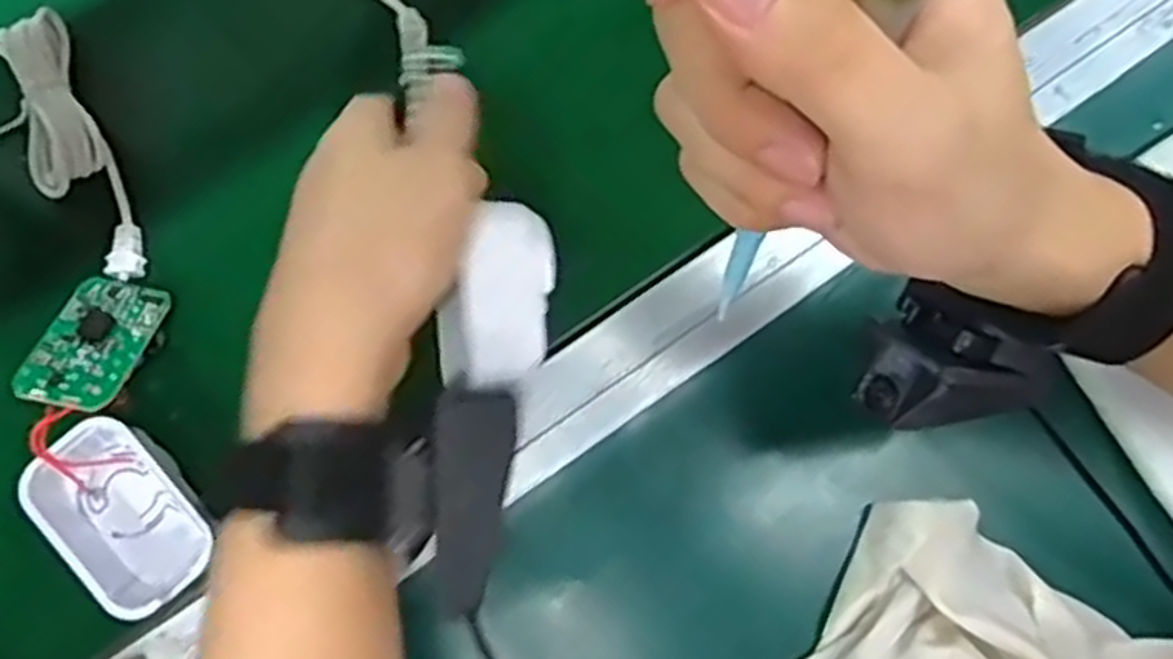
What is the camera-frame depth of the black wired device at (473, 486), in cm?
30.5
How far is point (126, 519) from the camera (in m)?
0.346
